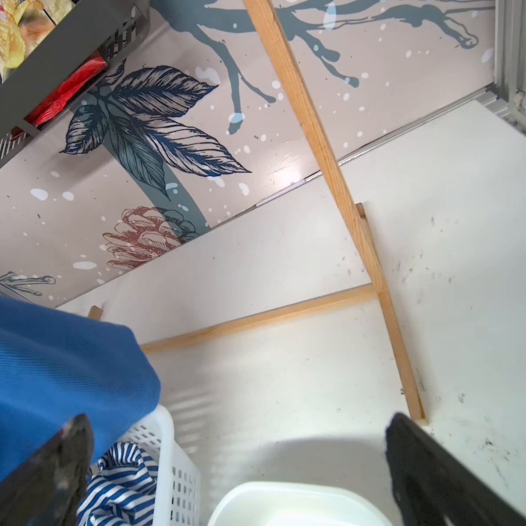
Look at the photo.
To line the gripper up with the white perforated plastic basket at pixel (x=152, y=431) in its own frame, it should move 3.6 inches to the left and 8.1 inches down.
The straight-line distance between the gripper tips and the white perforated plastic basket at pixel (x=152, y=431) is 10.4 inches.
